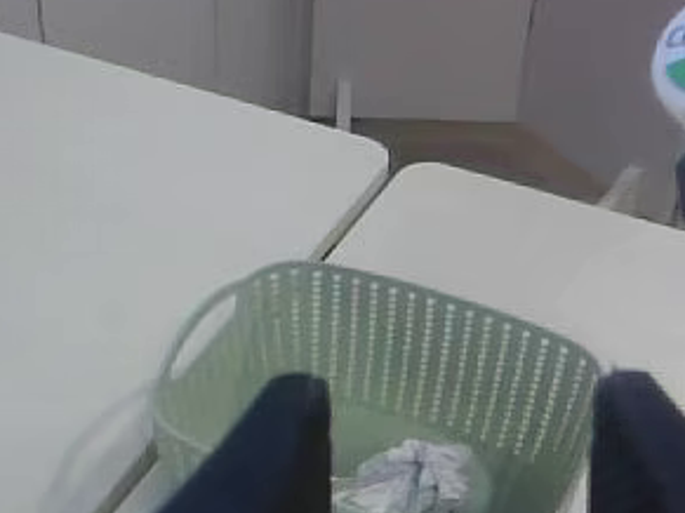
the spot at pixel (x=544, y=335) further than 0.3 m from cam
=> yes
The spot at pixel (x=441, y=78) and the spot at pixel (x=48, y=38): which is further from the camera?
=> the spot at pixel (x=441, y=78)
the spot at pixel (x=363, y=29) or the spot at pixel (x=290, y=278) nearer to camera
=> the spot at pixel (x=290, y=278)
